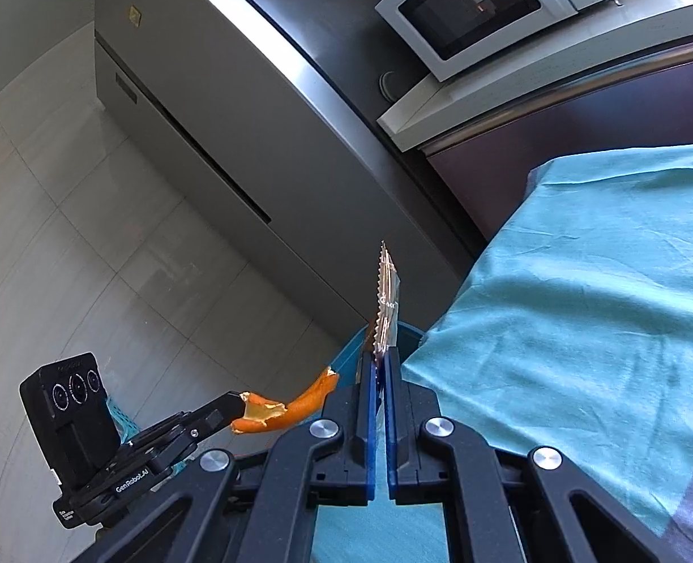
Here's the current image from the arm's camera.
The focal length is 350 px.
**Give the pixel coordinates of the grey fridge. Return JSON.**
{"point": [215, 71]}

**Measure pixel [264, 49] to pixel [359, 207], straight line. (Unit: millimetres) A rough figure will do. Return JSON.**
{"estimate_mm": 387}

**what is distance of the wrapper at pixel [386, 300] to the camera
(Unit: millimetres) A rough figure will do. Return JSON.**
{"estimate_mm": 128}

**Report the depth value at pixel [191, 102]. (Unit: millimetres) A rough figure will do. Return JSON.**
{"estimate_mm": 749}

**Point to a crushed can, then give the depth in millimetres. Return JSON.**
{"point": null, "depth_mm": null}

